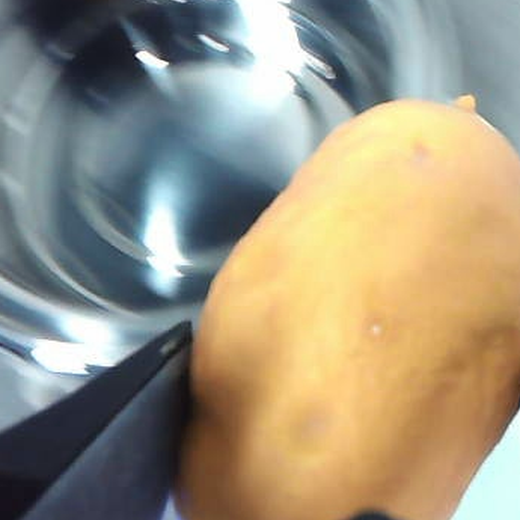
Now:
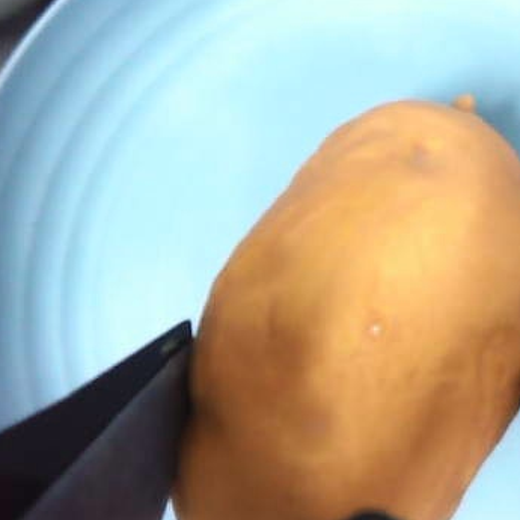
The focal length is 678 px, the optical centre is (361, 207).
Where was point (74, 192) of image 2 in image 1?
hidden
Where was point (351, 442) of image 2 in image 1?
moved
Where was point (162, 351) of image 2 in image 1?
on the gripper
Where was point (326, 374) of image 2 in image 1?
moved
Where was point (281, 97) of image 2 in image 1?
hidden
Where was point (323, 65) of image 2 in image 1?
hidden
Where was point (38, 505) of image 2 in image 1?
on the gripper
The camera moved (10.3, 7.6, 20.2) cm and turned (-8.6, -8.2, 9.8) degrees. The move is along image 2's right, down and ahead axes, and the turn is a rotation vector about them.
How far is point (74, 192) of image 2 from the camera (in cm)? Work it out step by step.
Same point in image 1: hidden, so can't triangulate
Estimated depth ≈ 17.1 cm
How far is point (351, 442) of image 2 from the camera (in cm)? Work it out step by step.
Same point in image 1: it moved, so can't triangulate
Estimated depth ≈ 9.3 cm
